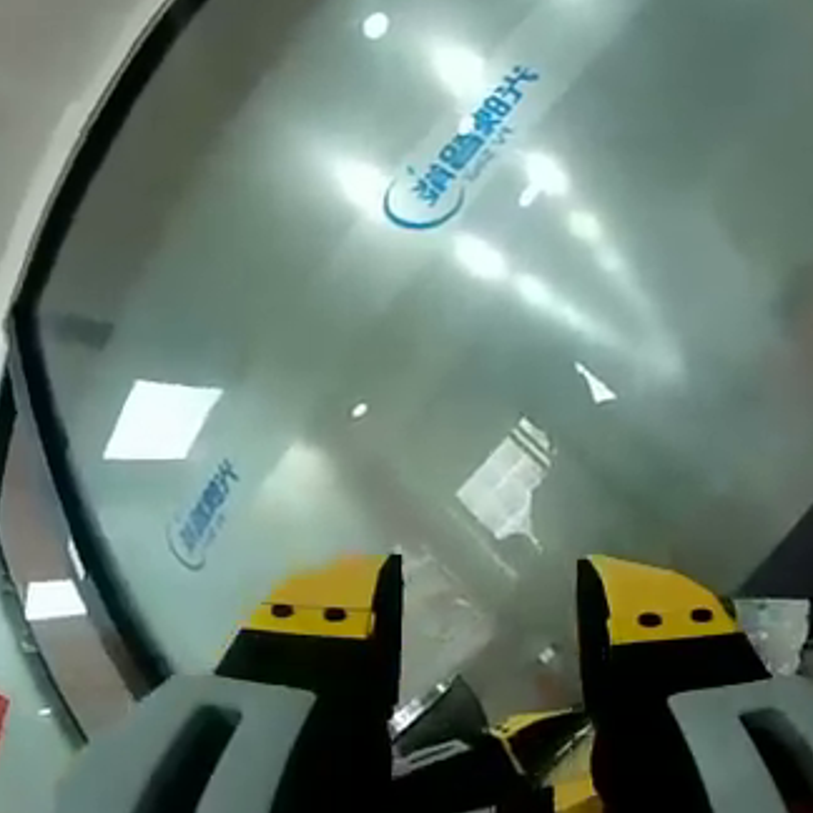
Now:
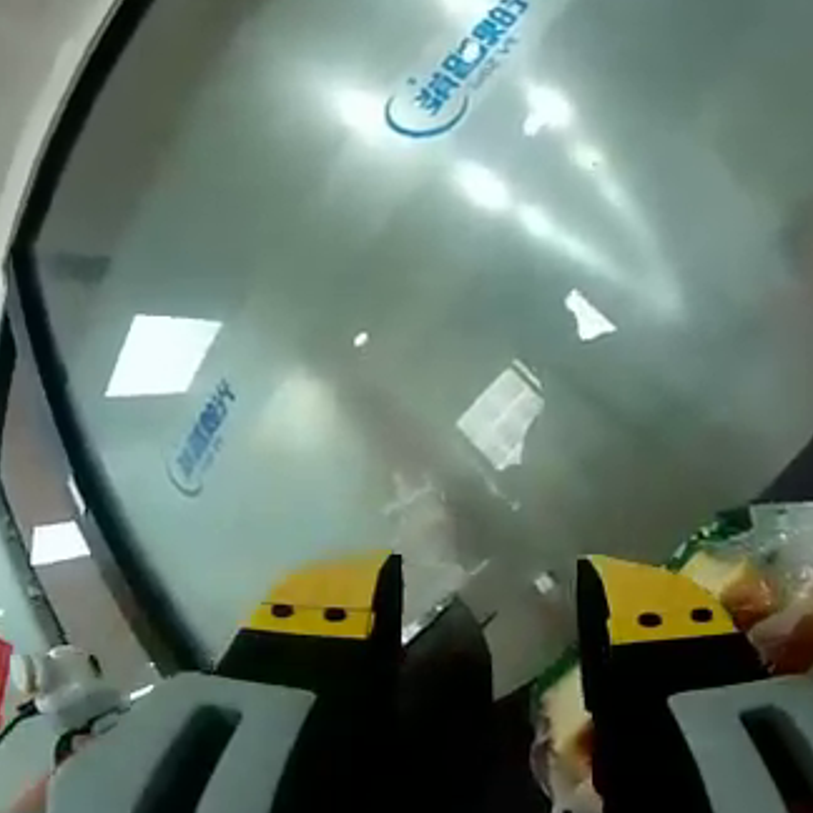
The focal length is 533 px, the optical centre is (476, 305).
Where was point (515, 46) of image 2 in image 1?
[511, 134]
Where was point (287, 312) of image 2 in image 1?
[289, 384]
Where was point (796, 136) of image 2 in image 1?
[790, 203]
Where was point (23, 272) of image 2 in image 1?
[25, 333]
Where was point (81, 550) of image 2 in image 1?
[78, 609]
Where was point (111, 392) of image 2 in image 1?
[110, 454]
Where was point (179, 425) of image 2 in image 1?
[181, 499]
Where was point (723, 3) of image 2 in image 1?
[716, 73]
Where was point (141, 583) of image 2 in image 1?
[141, 649]
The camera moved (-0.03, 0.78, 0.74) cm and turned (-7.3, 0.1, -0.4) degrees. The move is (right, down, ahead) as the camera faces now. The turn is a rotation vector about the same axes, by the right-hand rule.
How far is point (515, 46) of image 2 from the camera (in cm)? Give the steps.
In image 1: (511, 134)
Lens distortion: too large to triangulate
Depth by eye ≈ 54.1 cm
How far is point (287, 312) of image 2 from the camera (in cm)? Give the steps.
In image 1: (289, 384)
Lens distortion: too large to triangulate
Depth by eye ≈ 64.1 cm
